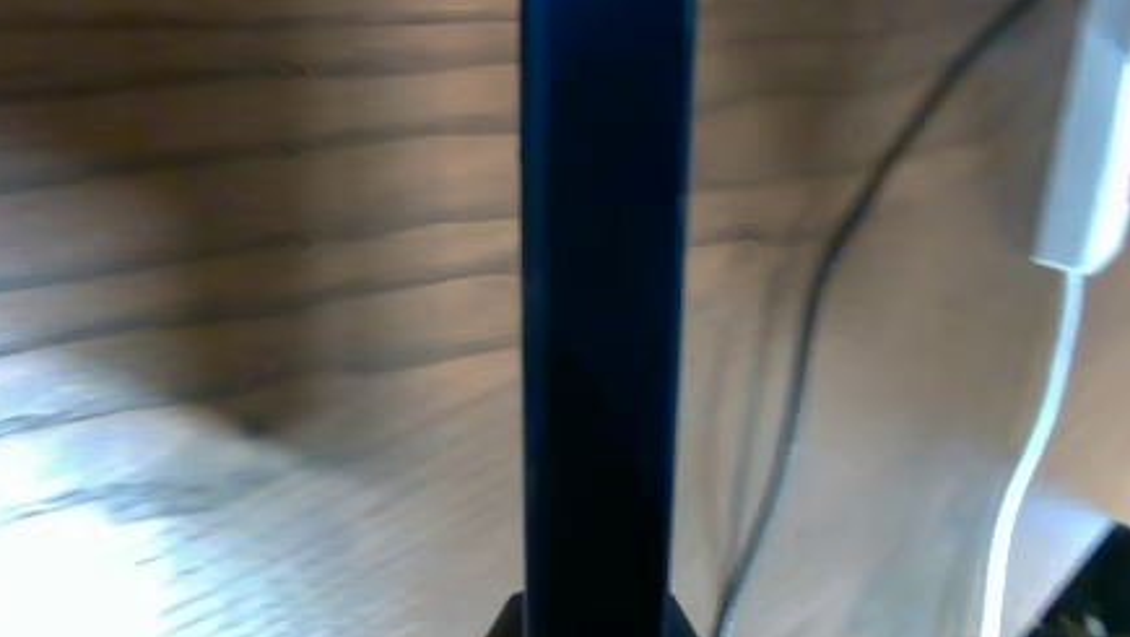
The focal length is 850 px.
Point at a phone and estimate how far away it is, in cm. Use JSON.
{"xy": [606, 237], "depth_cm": 5.5}
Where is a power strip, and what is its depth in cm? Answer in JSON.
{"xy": [1126, 94], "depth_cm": 37.1}
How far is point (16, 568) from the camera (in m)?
0.131
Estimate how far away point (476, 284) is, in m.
0.179
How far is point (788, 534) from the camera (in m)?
0.323
